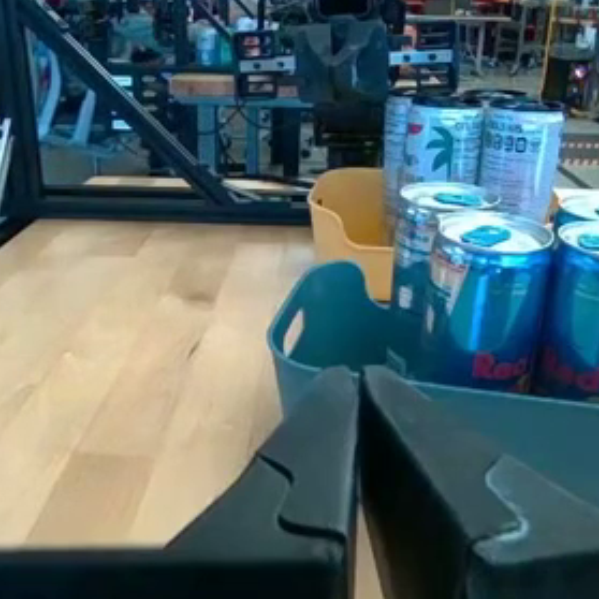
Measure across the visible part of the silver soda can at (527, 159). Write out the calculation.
Real span ≈ 5.7 cm
Opposite edges: (481, 153), (557, 163)
Span in pixels = √((557 − 481)² + (163 − 153)²) = 77 px
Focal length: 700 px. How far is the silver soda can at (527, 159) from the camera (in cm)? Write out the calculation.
Distance = focal length × real span ÷ span in pixels = 700 × 5.7 ÷ 77 = 51.8 cm
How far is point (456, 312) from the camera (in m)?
0.296
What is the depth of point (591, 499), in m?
0.297
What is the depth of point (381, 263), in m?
0.435
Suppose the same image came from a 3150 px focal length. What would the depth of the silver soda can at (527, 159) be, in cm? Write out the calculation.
Distance = focal length × real span ÷ span in pixels = 3150 × 5.7 ÷ 77 = 233.2 cm
